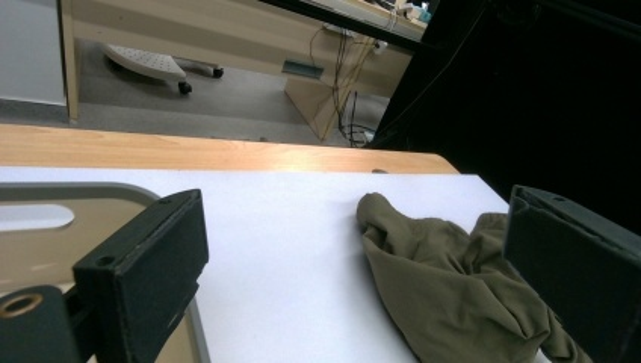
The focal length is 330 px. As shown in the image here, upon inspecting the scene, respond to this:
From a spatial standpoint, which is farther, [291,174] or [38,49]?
[38,49]

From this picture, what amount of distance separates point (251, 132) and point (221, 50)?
436mm

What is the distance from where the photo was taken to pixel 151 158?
0.397 meters

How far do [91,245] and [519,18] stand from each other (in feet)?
5.210

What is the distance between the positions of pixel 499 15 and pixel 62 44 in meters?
1.618

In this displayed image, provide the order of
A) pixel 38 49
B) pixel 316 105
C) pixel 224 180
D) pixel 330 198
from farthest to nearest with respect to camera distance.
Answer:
1. pixel 316 105
2. pixel 38 49
3. pixel 330 198
4. pixel 224 180

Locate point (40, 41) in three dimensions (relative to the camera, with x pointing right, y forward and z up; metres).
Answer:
(-0.907, 1.052, 0.452)

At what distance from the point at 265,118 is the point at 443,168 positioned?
1.299 meters

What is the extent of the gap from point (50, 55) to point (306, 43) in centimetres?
94.8

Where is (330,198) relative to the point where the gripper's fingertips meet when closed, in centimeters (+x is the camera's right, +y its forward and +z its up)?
(0.3, 32.9, -1.6)

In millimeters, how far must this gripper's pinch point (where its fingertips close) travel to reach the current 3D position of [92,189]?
176

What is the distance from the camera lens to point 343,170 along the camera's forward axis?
0.549 m

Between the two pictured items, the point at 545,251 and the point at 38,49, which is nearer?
the point at 545,251

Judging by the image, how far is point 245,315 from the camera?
0.272 m

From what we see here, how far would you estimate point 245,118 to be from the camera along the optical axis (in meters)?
1.757

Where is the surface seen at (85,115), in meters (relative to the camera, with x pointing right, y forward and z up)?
(-0.945, 1.306, 0.265)

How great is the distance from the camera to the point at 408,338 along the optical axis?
0.291m

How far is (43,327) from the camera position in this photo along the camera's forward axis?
0.164 feet

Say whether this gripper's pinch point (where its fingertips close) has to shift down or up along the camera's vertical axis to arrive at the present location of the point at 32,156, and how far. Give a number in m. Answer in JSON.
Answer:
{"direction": "up", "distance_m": 0.033}

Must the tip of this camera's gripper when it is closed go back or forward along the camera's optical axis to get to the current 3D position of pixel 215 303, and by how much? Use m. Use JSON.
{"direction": "forward", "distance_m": 0.156}

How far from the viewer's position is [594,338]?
66mm

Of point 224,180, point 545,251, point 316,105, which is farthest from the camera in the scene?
point 316,105

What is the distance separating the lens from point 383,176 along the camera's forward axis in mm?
545

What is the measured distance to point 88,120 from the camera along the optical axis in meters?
1.293

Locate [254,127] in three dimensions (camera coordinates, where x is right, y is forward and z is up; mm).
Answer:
(-346, 1719, 282)

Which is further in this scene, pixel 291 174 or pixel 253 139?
pixel 253 139

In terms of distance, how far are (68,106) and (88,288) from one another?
149.2 centimetres
